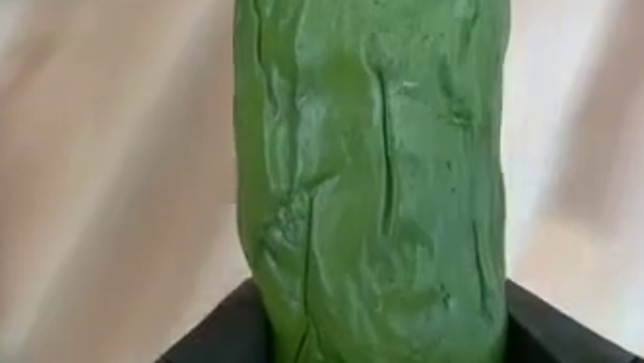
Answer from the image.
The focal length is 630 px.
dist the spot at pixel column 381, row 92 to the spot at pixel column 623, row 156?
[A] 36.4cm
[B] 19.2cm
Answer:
B
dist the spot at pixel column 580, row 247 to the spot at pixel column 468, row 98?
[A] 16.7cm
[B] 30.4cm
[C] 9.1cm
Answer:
A
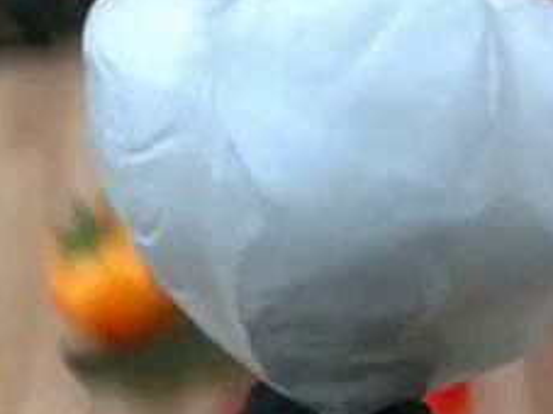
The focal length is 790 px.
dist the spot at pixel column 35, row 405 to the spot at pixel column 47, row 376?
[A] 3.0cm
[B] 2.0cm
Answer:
B
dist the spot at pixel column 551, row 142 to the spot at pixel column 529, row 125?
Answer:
0.3cm
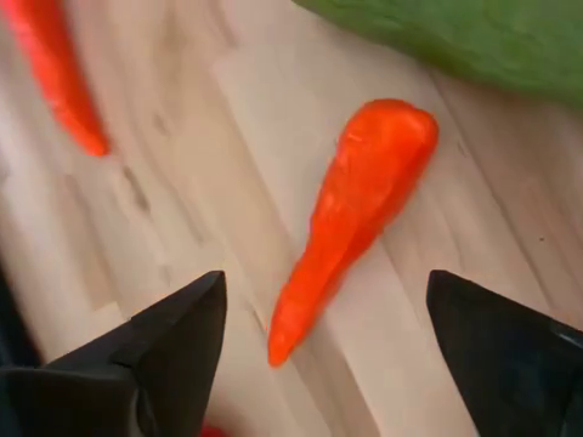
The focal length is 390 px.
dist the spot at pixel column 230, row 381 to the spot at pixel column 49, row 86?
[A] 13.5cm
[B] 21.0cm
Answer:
B
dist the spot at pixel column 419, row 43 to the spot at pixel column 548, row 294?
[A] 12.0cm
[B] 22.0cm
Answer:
A
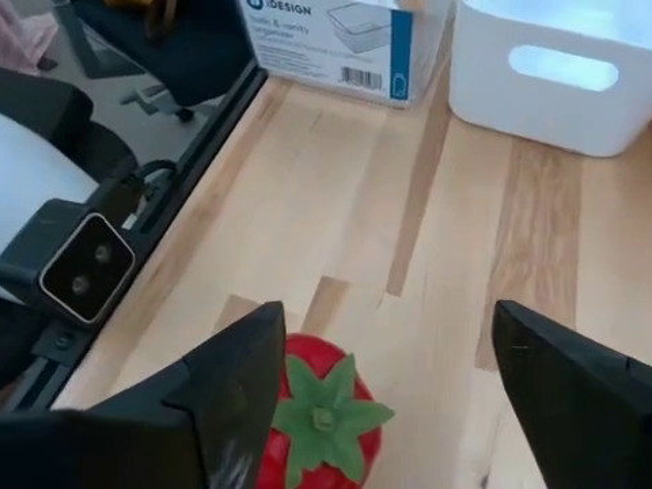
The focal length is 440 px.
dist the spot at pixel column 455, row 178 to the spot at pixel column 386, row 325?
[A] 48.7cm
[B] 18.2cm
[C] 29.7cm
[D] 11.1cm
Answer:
D
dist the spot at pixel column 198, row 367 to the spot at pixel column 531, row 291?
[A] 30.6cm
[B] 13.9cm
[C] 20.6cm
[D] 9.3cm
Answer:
C
